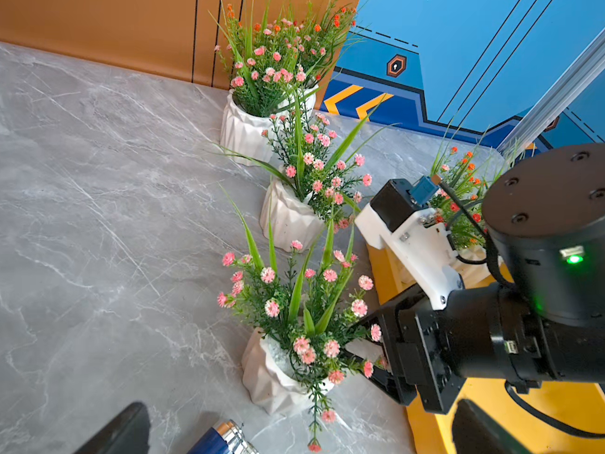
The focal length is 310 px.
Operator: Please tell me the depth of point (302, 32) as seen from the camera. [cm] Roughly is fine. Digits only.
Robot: 50
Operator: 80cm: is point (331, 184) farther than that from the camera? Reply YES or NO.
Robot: NO.
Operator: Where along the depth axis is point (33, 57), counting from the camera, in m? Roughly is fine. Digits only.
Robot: 0.50
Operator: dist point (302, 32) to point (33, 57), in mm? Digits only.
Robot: 421
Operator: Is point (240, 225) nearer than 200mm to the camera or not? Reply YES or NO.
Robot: NO.
